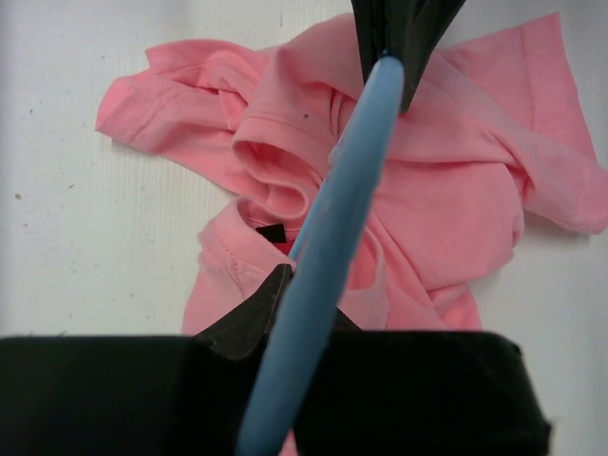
The photo places point [129, 426] at a depth of 30 mm.
Comparing how far point [26, 196] and point [364, 267] are from the camera, the farther is point [26, 196].
The depth gap between point [266, 142] and the farther point [6, 213] is 78 mm.
From where the picture was taken, point [75, 194] is about 291 mm away.
